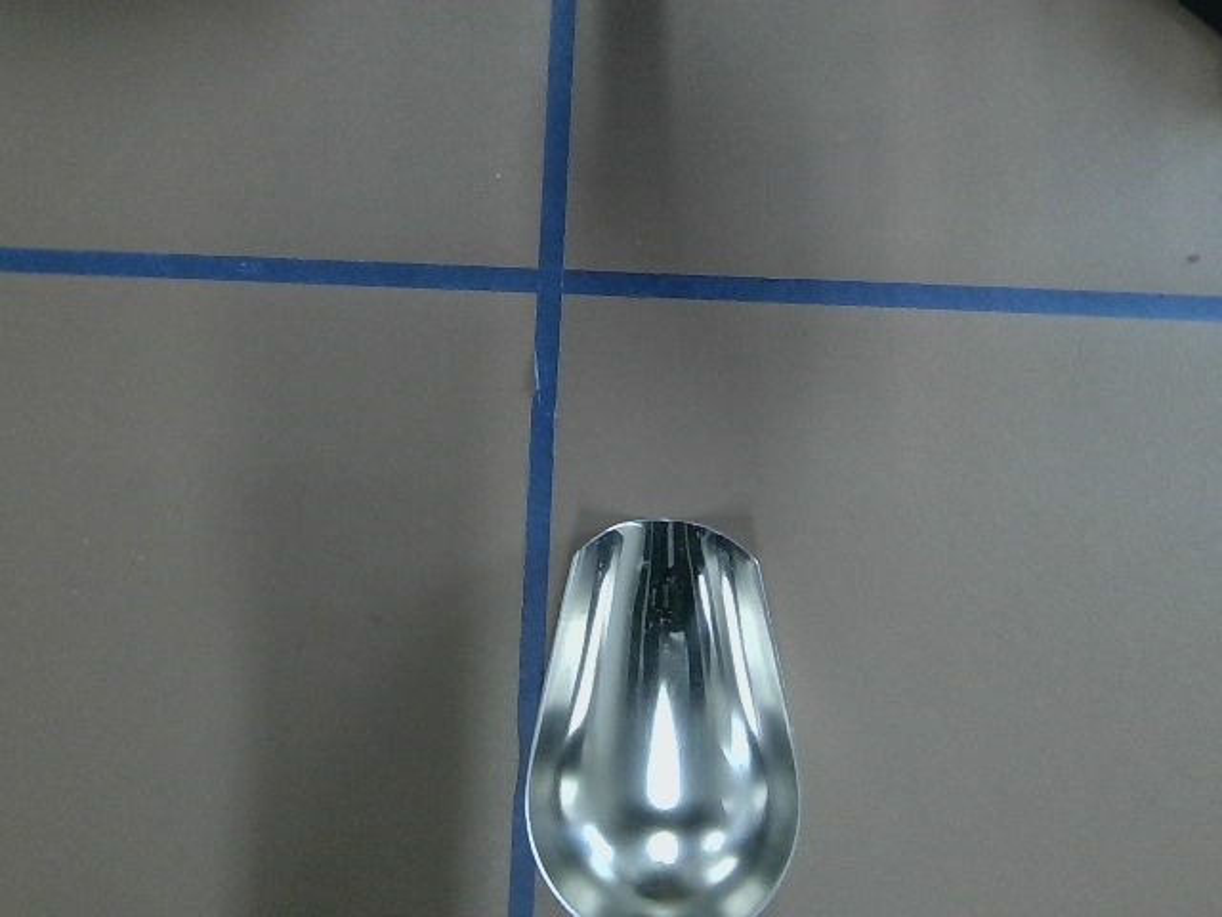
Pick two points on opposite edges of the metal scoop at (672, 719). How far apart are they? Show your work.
Actual size ≈ 9.6 cm
Edge pixels: (537, 719), (789, 719)
Size in pixels = 789 - 537 = 252 px
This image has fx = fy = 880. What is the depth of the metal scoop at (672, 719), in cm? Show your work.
Distance = focal length * actual size / size in pixels = 880 * 9.6 / 252 = 33.5 cm
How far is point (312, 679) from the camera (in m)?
0.353
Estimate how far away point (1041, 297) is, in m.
0.357
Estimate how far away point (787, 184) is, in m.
0.358
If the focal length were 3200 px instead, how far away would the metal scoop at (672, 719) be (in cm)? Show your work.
Distance = focal length * actual size / size in pixels = 3200 * 9.6 / 252 = 121.9 cm
